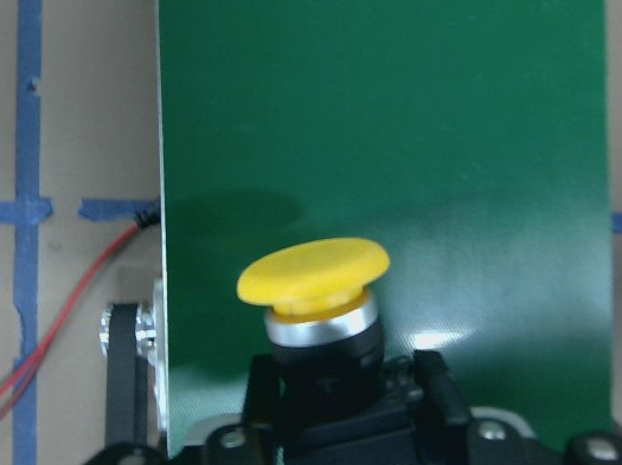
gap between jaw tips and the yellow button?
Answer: Roughly 4.6 centimetres
